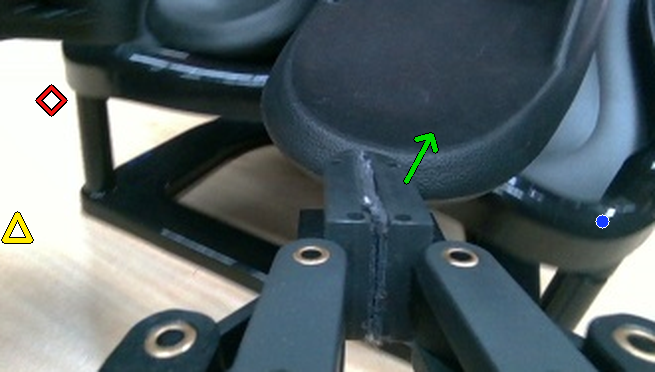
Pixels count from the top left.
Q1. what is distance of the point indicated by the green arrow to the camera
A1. About 0.130 m

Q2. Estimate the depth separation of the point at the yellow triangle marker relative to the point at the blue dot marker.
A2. About 0.099 m

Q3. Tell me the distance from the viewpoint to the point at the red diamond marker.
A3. About 0.369 m

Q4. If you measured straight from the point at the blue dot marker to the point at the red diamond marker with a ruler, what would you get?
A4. About 0.411 m

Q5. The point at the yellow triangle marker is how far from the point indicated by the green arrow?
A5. About 0.234 m

